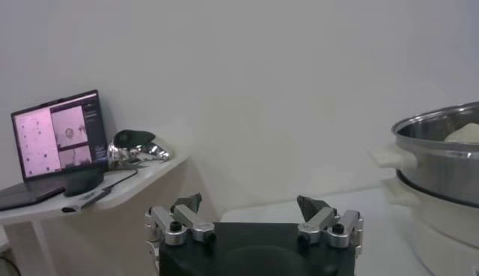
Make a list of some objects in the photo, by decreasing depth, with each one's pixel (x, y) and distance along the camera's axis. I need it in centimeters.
- black laptop: [57, 141], 79.1 cm
- shiny silver object: [156, 149], 70.5 cm
- black computer mouse: [81, 181], 53.9 cm
- silver steamer pot: [438, 181], 29.1 cm
- shiny silver object: [449, 171], 27.6 cm

